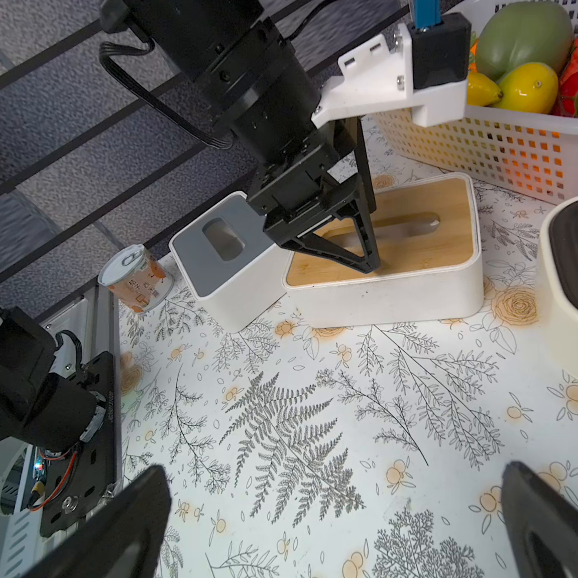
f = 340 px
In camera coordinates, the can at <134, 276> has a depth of 472 millimeters.
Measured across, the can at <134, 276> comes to 94 millimeters.
